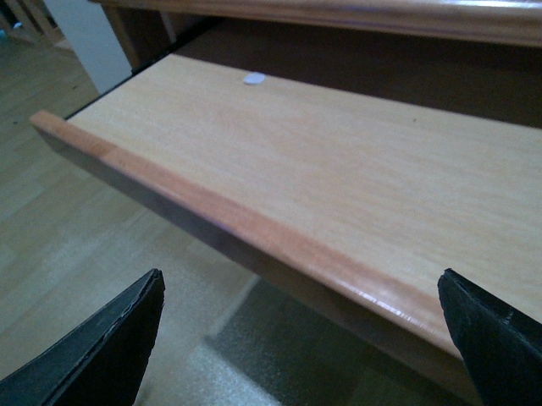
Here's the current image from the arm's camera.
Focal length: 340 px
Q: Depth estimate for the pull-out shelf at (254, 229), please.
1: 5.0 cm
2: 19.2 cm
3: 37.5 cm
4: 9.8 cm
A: 2
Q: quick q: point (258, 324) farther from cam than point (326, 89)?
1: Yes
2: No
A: 1
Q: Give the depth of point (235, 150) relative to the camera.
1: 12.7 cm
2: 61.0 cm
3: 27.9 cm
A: 3
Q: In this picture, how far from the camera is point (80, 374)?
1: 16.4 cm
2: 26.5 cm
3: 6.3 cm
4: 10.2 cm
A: 3
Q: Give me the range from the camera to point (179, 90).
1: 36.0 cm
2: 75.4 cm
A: 1
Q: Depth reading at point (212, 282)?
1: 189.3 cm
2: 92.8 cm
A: 2
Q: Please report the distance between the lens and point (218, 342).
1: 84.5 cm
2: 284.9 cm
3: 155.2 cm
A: 1
